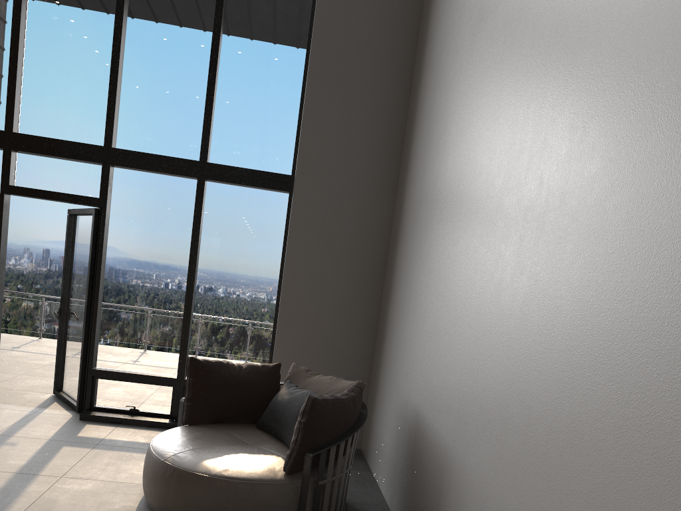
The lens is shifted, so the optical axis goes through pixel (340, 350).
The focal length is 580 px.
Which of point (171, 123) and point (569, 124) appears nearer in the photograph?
point (569, 124)

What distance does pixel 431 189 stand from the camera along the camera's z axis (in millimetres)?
4138

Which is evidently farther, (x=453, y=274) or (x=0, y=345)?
(x=0, y=345)

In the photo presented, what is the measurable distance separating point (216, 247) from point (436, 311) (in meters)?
2.77

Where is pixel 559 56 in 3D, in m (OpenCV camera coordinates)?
(0.87, -1.16, 2.31)

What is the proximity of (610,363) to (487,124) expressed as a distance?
1.84 meters

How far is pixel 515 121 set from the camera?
2696mm

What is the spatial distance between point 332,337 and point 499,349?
10.1 feet

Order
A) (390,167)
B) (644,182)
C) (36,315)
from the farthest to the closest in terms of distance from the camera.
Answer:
(36,315), (390,167), (644,182)

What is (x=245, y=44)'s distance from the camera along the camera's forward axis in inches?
213

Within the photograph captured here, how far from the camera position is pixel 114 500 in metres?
3.74

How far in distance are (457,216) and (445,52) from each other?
157 centimetres

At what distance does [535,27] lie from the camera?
8.51 feet

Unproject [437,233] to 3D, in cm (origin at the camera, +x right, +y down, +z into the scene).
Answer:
(64, -76, 381)

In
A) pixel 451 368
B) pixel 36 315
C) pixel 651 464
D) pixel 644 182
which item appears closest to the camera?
pixel 651 464

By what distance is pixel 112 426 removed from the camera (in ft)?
17.5

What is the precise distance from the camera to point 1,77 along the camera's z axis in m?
5.23

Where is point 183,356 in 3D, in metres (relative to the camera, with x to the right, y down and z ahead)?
(-1.51, 0.06, 5.59)

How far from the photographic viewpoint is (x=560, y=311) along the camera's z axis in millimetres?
2047

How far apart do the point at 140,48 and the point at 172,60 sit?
298 millimetres

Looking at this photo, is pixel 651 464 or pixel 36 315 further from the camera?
pixel 36 315

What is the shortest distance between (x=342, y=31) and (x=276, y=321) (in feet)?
8.83

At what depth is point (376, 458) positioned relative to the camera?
194 inches
